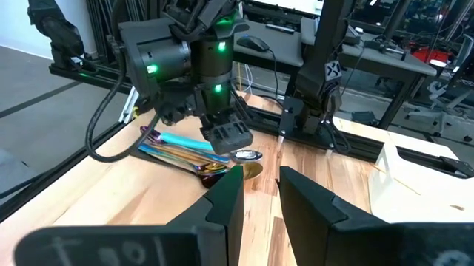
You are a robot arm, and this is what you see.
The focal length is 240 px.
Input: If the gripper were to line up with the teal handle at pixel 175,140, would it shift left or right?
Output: left
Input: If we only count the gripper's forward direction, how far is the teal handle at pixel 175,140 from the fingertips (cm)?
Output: 31.4 centimeters
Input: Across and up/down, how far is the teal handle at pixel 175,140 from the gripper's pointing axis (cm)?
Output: 13.3 centimeters to the left and 11.2 centimeters down
